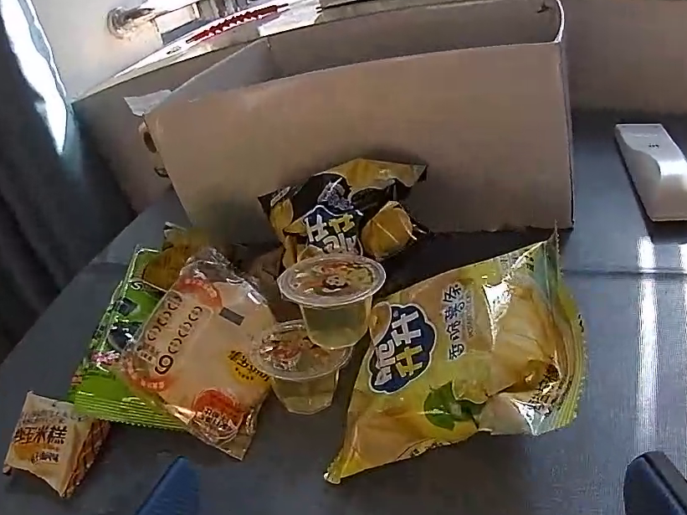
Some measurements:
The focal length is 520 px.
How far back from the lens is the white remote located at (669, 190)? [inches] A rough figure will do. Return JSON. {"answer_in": 11}
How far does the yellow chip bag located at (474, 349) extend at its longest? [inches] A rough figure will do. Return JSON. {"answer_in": 4}
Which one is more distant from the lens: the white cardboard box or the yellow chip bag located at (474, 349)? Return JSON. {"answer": "white cardboard box"}
